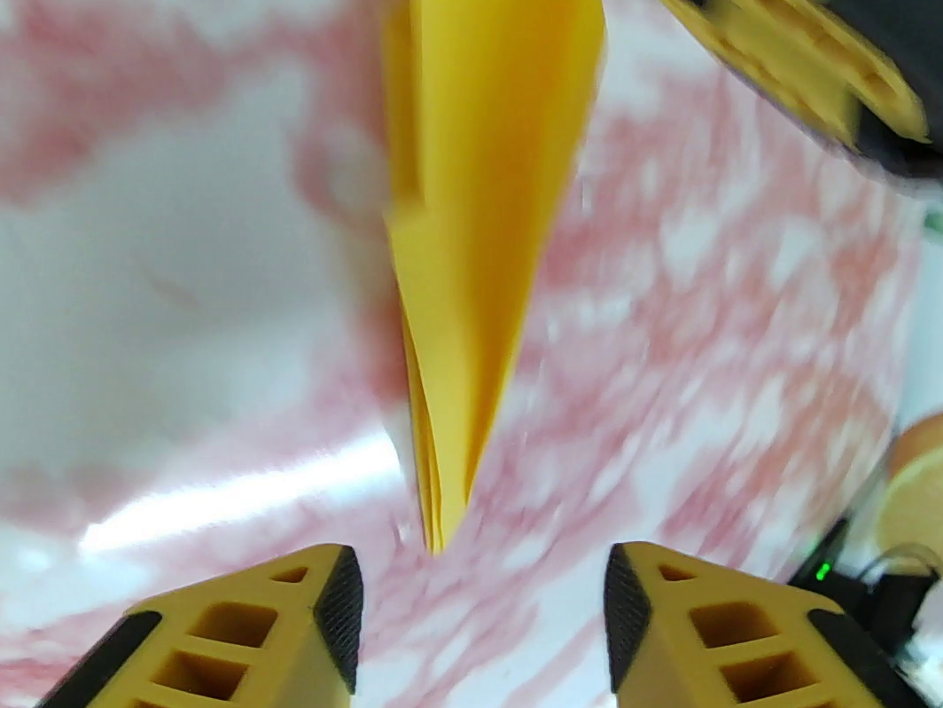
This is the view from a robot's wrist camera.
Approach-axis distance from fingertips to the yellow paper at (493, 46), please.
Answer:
8.7cm
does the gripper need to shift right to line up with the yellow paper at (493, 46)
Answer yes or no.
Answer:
yes
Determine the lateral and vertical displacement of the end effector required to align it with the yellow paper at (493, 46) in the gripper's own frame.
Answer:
right by 1.3cm and up by 6.9cm
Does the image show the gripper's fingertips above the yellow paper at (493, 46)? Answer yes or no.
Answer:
no
